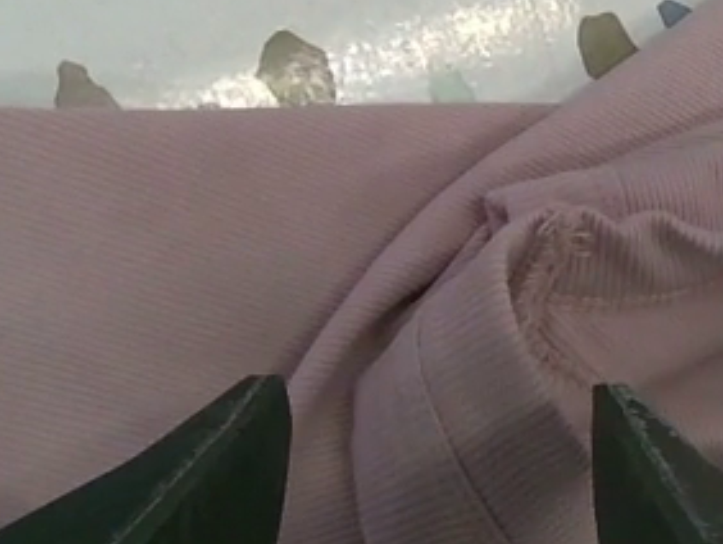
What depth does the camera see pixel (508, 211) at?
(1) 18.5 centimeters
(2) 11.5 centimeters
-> 1
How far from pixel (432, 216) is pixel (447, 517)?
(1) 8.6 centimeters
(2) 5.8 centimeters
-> 2
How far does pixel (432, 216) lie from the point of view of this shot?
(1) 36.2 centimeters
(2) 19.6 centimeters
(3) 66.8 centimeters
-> 2
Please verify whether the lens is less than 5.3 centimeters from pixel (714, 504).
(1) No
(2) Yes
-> 1
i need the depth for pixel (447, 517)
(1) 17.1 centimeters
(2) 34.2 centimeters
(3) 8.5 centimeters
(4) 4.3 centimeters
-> 1
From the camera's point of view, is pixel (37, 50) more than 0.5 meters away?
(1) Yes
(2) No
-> 2
